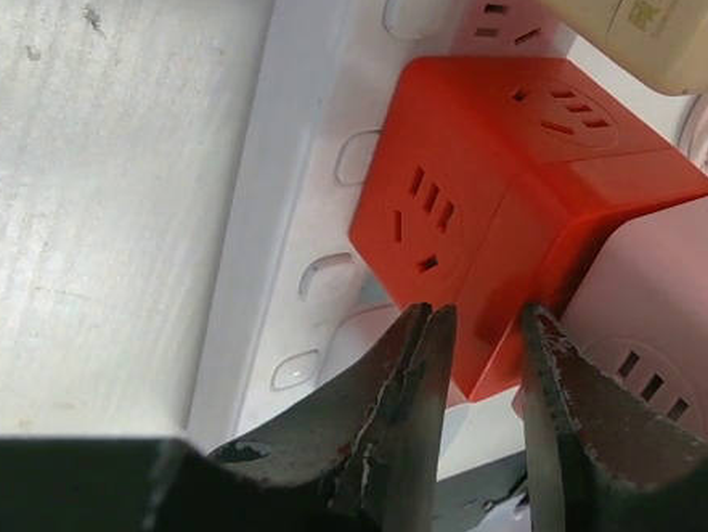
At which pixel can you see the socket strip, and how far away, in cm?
(342, 81), 16.4 centimeters
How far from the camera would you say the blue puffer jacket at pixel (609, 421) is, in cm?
I don't see any blue puffer jacket in this image.
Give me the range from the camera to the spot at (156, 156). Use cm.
19.6 centimeters.
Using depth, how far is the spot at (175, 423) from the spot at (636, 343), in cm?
Straight line: 20.4 centimeters.
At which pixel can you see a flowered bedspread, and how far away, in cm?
I can't see the flowered bedspread here.
